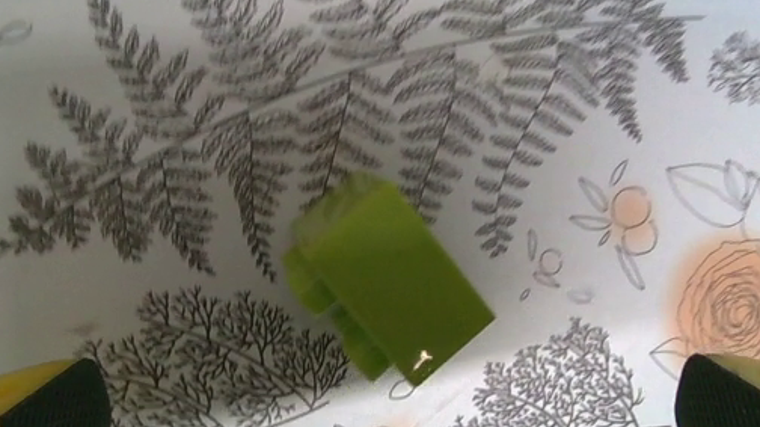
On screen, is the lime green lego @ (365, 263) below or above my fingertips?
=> Above
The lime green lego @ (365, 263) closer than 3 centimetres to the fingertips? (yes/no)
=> Yes
